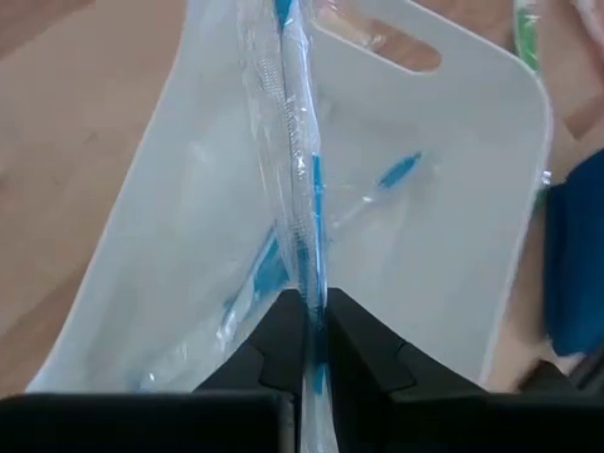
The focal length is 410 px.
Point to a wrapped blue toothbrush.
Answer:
(296,151)

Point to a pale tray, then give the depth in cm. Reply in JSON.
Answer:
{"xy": [441, 239], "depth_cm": 23.8}

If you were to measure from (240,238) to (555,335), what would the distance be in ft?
0.604

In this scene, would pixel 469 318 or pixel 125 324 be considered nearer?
pixel 125 324

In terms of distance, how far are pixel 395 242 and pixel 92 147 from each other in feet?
0.536

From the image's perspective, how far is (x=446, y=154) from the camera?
0.230 m

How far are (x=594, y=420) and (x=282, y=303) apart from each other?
2.54 inches

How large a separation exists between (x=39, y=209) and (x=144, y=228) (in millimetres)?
47

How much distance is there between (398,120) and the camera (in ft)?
0.768

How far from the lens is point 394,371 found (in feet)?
0.211

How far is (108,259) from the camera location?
0.186m

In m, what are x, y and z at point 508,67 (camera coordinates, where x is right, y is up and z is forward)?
(0.080, 0.062, 0.163)

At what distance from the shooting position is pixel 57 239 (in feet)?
0.593

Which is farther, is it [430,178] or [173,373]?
[430,178]

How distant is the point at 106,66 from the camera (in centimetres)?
19.3

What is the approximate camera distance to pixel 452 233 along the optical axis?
0.787ft

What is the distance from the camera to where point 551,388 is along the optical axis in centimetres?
23.9

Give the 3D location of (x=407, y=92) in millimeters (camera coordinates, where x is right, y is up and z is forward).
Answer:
(58, 75, 232)

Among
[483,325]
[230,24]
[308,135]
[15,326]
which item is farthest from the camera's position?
[483,325]
